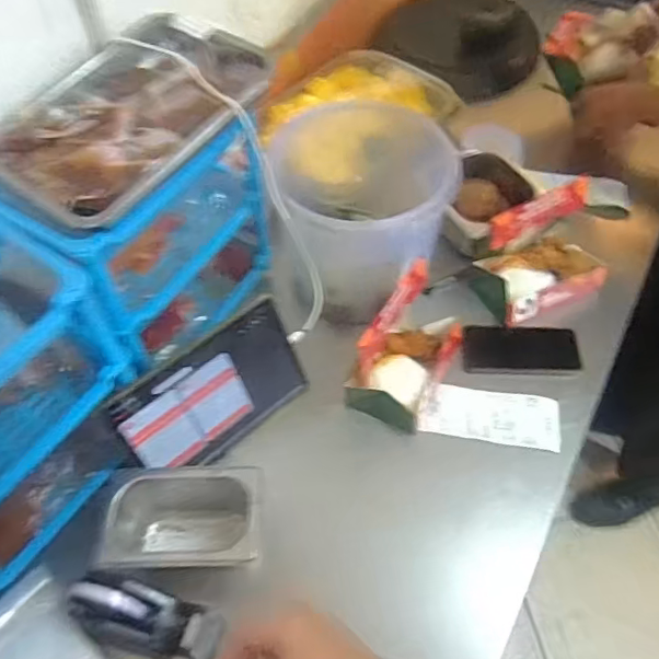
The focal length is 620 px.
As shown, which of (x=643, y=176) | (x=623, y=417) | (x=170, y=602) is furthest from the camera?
(x=623, y=417)

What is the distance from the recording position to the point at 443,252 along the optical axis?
104.3 cm

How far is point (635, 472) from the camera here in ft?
4.849

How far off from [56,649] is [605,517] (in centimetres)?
133.4

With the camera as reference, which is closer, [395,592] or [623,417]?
[395,592]

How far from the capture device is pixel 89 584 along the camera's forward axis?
64.9cm

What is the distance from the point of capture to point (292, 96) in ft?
3.961

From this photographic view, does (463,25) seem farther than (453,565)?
Yes

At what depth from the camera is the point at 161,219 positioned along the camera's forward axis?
0.829 meters

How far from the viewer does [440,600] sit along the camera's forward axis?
0.793 meters

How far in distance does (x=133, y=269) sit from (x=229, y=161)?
205 millimetres

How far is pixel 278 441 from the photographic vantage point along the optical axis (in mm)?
857

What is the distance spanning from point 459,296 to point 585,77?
48.3 centimetres

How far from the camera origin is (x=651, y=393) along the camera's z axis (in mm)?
1366

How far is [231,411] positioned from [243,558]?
20.6 centimetres

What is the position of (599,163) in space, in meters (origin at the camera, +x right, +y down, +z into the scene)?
(0.503, -0.309, 1.152)

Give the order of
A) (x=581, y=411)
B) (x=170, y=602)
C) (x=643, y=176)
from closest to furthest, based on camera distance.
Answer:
(x=170, y=602), (x=581, y=411), (x=643, y=176)

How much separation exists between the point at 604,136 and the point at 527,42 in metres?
0.297

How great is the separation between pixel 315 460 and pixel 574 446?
0.351m

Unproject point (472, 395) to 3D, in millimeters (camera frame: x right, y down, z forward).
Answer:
(202, 94, 872)

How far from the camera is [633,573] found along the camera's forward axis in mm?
1522

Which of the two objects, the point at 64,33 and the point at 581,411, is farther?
the point at 581,411

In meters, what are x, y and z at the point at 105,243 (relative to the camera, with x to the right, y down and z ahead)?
(-0.230, -0.088, 0.635)
